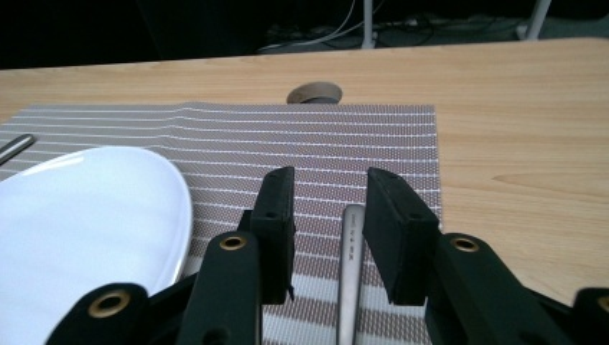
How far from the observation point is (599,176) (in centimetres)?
17.5

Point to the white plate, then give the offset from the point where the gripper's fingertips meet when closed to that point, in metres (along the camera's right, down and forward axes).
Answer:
[79,223], offset (-0.161, 0.028, 0.098)

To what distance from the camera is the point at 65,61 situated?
1198 millimetres

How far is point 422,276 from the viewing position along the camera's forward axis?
7.5 centimetres

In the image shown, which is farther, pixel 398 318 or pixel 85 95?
pixel 85 95

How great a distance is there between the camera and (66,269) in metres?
0.186

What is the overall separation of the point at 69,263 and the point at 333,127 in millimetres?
196

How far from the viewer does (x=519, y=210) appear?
0.551ft

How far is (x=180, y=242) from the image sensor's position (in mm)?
168

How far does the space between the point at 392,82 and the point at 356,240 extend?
16.6cm

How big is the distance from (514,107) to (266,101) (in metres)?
0.198

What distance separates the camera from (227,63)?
35.2cm

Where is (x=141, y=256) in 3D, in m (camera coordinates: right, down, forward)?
(-0.095, 0.049, 0.181)

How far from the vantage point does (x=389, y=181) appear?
9.2cm

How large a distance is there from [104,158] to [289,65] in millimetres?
192

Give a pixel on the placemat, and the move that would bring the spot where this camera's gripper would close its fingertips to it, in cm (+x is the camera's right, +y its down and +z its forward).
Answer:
(323, 144), offset (0.6, -2.7, 11.8)

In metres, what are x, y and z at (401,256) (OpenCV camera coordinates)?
(0.023, 0.020, 0.074)

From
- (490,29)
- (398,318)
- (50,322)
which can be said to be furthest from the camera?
(490,29)

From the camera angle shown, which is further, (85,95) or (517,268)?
(85,95)
